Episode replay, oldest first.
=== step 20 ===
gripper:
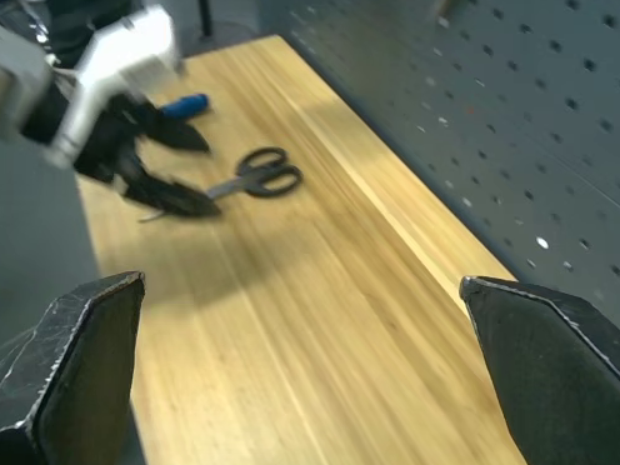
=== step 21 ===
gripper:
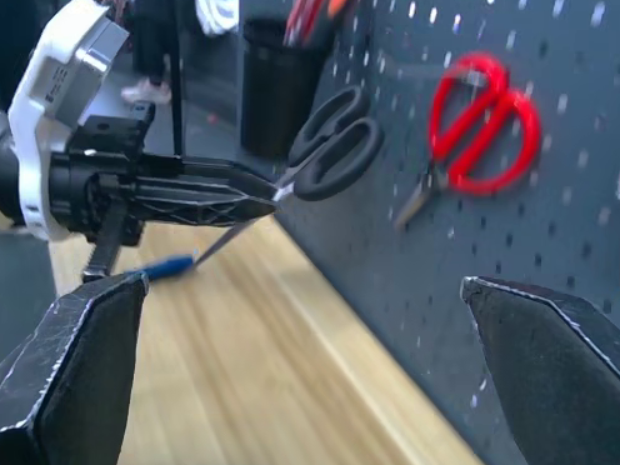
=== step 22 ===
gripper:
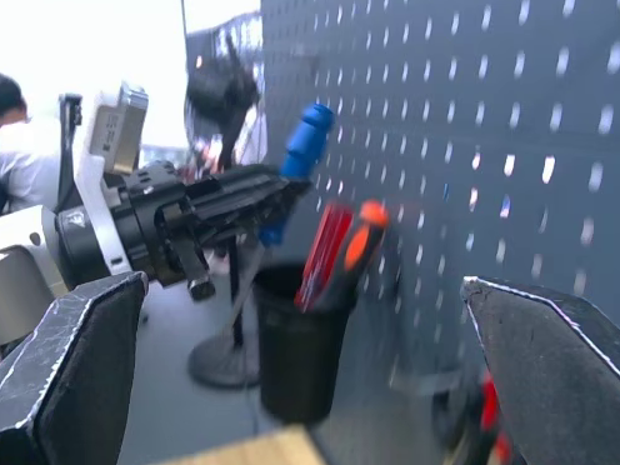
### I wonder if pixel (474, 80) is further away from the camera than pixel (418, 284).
No

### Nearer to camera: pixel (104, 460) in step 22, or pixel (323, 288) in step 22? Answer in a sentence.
Of pixel (104, 460) in step 22 and pixel (323, 288) in step 22, nearest the camera position is pixel (104, 460) in step 22.

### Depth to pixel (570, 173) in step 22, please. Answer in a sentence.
As far as I can tell, pixel (570, 173) in step 22 is 23.3cm from the camera.

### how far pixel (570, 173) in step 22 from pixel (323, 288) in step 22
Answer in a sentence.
The actual distance between pixel (570, 173) in step 22 and pixel (323, 288) in step 22 is close to 18.9cm.

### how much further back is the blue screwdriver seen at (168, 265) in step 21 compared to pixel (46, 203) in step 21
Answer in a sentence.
The difference in camera distance, the blue screwdriver seen at (168, 265) in step 21 minus pixel (46, 203) in step 21, is 28.9cm.

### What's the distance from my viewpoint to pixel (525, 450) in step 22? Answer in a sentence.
The depth of pixel (525, 450) in step 22 is 8.8cm.

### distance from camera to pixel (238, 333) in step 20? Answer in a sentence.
The range from the camera to pixel (238, 333) in step 20 is 33.9cm.

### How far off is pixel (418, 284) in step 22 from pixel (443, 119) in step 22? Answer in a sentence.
In the real scene, pixel (443, 119) in step 22 and pixel (418, 284) in step 22 are separated by 11.8cm, point to point.

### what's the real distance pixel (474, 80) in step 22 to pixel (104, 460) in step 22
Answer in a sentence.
The distance from pixel (474, 80) in step 22 to pixel (104, 460) in step 22 is 26.6cm.

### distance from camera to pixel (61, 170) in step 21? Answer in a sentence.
Pixel (61, 170) in step 21 sits 24.9cm from the camera.

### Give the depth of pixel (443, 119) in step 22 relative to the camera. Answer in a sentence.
The range from the camera to pixel (443, 119) in step 22 is 30.4cm.

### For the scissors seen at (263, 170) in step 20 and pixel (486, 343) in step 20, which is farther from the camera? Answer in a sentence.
Of the scissors seen at (263, 170) in step 20 and pixel (486, 343) in step 20, the camera is farther from the scissors seen at (263, 170) in step 20.

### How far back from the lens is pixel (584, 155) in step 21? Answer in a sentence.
The range from the camera to pixel (584, 155) in step 21 is 29.0cm.

